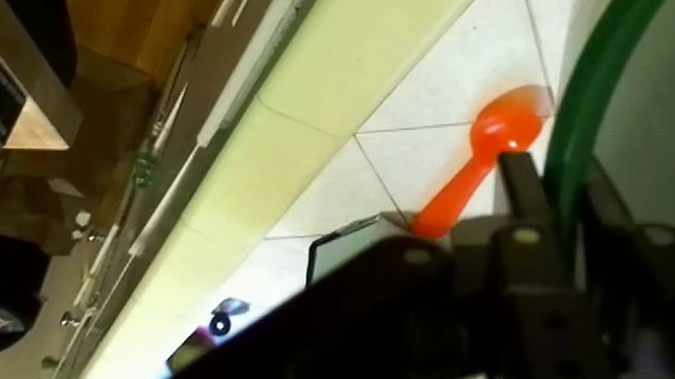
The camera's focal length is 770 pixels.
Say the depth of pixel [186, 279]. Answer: Around 59.9 centimeters.
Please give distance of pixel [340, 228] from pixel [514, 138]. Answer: Around 16.4 centimeters.
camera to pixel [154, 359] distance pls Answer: Around 77.5 centimeters.
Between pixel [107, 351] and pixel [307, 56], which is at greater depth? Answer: Pixel [107, 351].
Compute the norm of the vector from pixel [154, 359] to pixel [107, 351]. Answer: Around 4.5 centimeters.
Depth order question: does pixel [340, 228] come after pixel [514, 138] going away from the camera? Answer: Yes.
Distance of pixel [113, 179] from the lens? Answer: Around 177.1 centimeters.
